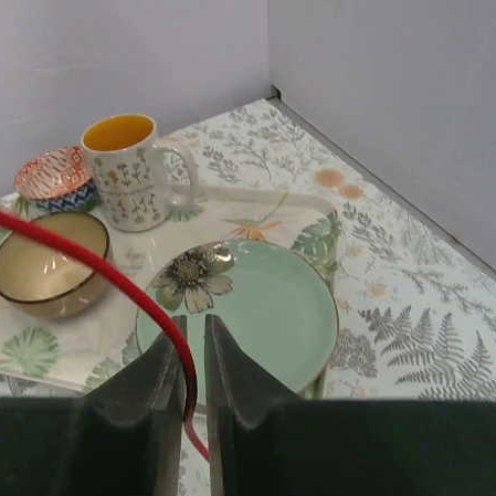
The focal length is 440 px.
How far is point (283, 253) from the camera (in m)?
0.47
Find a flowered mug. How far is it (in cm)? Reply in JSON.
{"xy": [138, 192], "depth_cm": 50.6}
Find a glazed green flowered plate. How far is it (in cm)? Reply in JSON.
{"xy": [276, 304], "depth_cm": 44.7}
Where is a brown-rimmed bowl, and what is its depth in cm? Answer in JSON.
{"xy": [35, 276], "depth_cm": 49.2}
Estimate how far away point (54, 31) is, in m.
0.58
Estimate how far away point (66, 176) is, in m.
0.63
